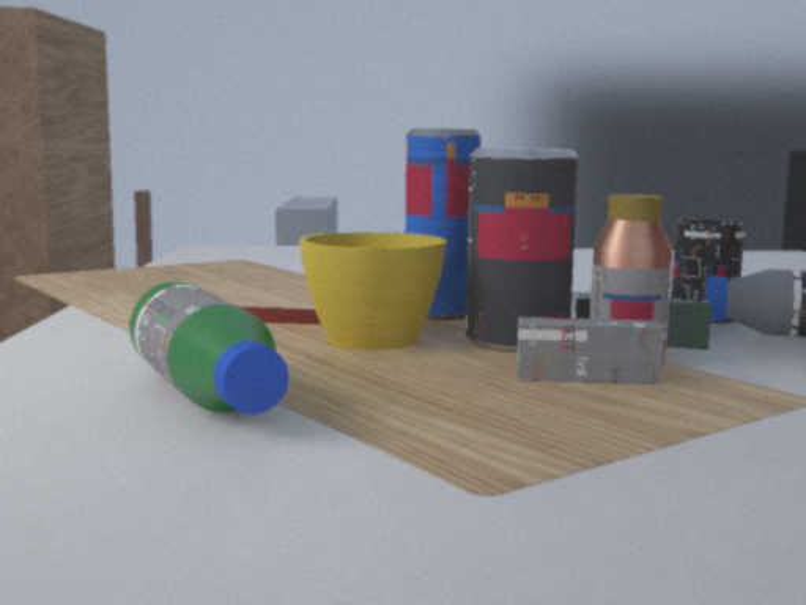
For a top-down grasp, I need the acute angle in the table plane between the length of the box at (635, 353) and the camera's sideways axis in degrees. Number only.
4

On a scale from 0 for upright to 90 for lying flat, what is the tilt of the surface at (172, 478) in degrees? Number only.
90

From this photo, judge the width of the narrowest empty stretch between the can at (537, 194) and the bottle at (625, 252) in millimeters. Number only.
19

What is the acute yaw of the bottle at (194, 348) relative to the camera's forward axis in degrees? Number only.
29

